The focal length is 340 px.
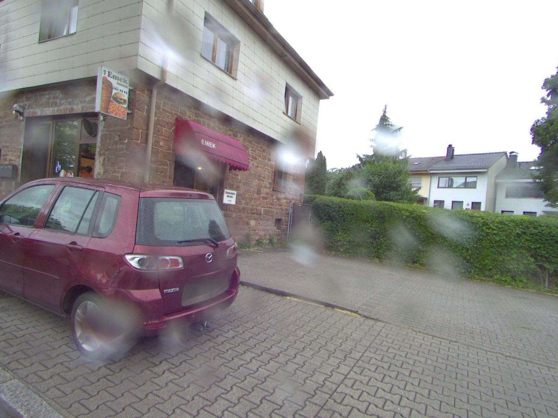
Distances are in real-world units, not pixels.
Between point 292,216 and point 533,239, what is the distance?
799 cm

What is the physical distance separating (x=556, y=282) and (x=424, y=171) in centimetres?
3271

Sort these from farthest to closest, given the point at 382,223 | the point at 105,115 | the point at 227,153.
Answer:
the point at 382,223
the point at 227,153
the point at 105,115

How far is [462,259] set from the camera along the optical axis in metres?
11.1

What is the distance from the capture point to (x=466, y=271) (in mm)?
11002

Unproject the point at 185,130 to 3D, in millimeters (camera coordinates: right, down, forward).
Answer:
(-2279, -1837, 8345)

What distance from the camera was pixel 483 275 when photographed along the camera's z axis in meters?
10.8

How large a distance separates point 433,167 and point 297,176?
31.4 metres

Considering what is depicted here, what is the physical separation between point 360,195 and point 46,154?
1254 cm

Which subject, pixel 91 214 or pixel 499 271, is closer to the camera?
pixel 91 214

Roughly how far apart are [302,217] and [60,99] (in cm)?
884

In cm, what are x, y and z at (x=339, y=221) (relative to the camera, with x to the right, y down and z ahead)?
(226, 44, 1303)

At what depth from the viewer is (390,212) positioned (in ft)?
40.1

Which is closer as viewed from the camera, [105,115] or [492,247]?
[105,115]

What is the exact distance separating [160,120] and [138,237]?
236 inches

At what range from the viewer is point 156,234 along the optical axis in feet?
9.68

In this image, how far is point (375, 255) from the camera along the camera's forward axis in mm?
12275

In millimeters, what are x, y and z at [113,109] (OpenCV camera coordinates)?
(-3419, -1977, 7098)

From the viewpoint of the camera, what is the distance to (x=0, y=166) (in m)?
9.68

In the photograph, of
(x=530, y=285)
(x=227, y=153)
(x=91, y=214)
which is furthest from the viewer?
(x=530, y=285)

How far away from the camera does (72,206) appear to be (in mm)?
3535

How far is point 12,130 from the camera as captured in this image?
9.83 metres

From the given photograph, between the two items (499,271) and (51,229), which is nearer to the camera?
(51,229)
